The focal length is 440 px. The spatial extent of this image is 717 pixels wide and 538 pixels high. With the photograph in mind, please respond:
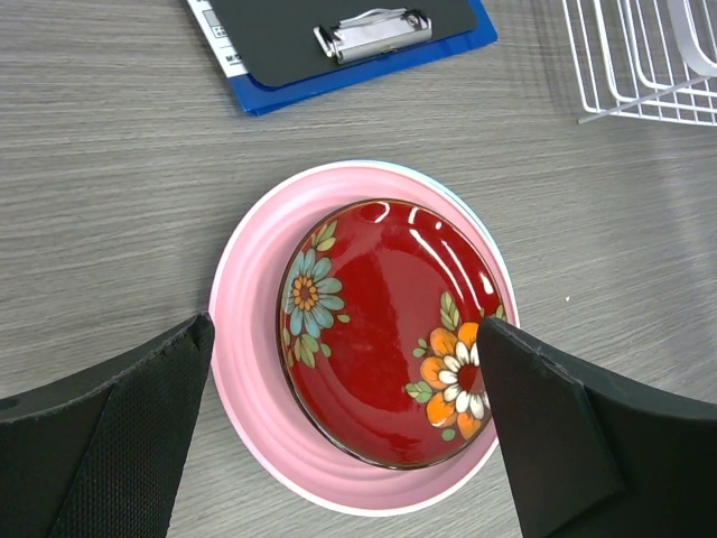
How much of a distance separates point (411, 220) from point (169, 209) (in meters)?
0.144

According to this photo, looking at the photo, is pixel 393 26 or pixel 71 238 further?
pixel 393 26

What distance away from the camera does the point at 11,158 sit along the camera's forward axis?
0.734 feet

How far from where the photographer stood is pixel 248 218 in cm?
22.9

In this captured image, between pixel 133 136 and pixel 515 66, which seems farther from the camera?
pixel 515 66

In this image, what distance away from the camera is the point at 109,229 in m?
0.236

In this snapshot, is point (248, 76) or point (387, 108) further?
point (387, 108)

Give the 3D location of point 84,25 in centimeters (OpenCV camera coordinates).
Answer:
(-15.7, -14.1, 24.8)

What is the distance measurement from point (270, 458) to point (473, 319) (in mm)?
157

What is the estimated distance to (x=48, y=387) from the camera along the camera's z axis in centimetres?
8.7

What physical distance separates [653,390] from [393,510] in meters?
0.172

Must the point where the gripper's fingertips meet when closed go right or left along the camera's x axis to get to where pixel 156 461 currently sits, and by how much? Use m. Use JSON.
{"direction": "left", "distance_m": 0.046}

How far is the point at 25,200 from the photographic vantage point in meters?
0.223

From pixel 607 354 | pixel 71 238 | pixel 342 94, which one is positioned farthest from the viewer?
pixel 607 354

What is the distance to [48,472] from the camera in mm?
68

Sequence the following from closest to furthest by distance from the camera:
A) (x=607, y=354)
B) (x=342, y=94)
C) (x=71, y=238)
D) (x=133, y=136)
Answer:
(x=71, y=238), (x=133, y=136), (x=342, y=94), (x=607, y=354)

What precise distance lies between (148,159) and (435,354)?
20.6 centimetres

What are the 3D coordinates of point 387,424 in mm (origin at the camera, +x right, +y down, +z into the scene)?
(16, 87, 251)

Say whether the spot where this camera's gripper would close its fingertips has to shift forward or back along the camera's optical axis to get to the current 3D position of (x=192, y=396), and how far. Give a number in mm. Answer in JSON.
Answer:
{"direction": "back", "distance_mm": 20}

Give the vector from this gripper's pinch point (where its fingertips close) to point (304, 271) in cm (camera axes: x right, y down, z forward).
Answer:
(-2.7, -1.8, 9.3)

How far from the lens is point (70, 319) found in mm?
222

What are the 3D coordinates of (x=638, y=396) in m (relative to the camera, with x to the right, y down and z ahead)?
(0.051, 0.023, 0.079)

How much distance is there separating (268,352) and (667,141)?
461 mm

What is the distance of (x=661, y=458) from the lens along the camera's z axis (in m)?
0.063

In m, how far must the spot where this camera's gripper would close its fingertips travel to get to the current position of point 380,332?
0.118

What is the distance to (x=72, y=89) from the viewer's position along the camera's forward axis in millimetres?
240

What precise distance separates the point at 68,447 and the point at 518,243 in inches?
12.95
